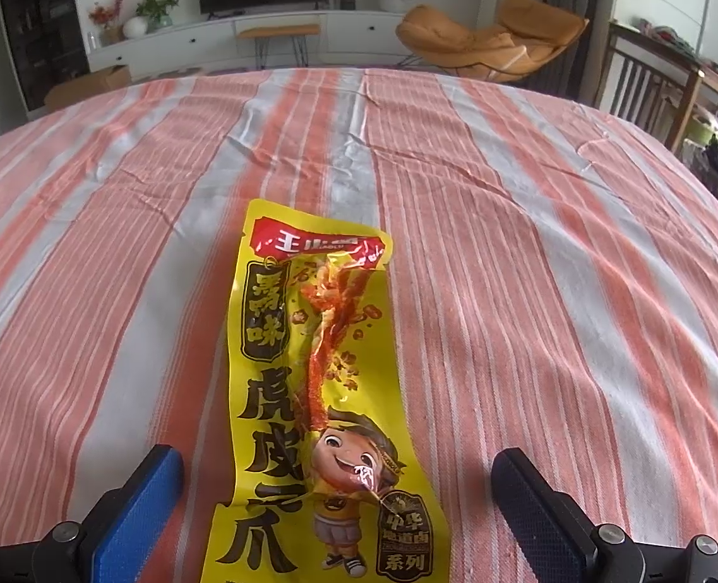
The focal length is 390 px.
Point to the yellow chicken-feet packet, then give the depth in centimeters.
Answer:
(323,421), 10.3 centimeters

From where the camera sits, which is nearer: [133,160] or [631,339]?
[631,339]

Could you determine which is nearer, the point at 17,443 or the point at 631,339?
the point at 17,443

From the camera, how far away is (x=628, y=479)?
0.337 feet

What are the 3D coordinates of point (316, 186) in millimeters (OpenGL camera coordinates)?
(-23, 59, -213)

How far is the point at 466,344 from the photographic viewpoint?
14.1 centimetres

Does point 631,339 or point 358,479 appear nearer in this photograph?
point 358,479

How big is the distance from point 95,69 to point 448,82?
308.1 cm

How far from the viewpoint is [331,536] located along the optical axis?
8.9cm

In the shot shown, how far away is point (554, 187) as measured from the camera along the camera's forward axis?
236mm

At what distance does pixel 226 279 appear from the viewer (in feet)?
0.531

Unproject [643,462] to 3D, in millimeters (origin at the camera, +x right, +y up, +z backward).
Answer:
(108, -58, -107)

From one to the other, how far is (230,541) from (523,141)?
1.079ft

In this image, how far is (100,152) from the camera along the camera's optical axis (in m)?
0.269

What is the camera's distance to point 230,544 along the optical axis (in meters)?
0.086

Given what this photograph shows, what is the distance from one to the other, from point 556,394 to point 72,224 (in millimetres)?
273

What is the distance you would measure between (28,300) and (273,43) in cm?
261.4

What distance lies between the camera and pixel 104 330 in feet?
0.458
